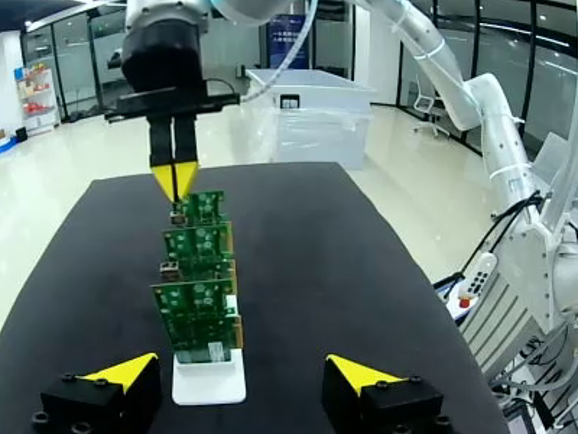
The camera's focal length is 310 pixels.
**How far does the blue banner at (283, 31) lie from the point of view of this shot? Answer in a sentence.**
Seen from the camera, the blue banner at (283, 31) lies at a depth of 400.8 cm.

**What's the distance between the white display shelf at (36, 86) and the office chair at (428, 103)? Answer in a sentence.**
The distance from the white display shelf at (36, 86) to the office chair at (428, 103) is 670.9 cm.

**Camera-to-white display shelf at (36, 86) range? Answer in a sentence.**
Along the camera's viewing axis, the white display shelf at (36, 86) is 392.3 cm out.

